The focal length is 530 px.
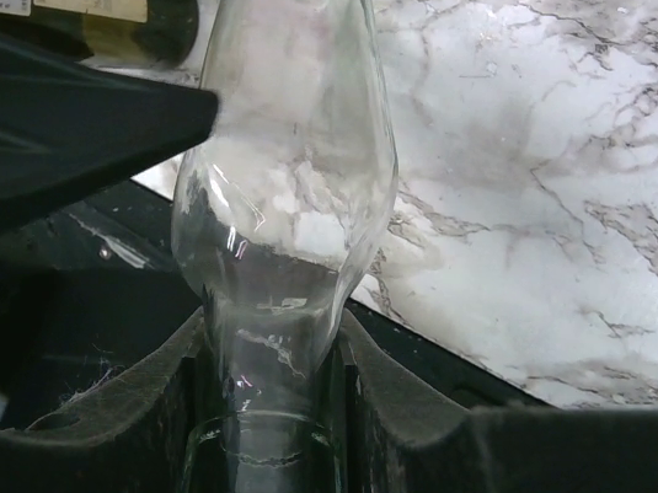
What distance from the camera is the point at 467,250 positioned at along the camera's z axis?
320 millimetres

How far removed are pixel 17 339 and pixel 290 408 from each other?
0.125m

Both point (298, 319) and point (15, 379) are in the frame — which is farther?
point (15, 379)

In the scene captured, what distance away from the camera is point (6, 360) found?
0.173 meters

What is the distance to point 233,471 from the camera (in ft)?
0.325

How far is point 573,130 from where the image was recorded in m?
0.279

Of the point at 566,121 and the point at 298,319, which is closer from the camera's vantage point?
the point at 298,319

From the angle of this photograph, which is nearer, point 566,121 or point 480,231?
point 566,121

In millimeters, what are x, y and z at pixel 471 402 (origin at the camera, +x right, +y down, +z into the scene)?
(89, 98, 339)

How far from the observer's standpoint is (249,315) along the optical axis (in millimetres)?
112

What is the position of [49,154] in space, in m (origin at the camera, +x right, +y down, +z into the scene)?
(-0.055, -0.018, 0.101)

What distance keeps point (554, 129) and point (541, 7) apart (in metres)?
0.061

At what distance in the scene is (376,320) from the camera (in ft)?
1.184

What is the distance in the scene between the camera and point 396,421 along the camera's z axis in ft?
0.228

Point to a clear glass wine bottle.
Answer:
(290, 159)

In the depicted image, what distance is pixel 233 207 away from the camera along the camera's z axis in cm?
11.5

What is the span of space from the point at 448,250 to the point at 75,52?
0.830 feet

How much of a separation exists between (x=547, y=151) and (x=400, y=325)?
139 mm
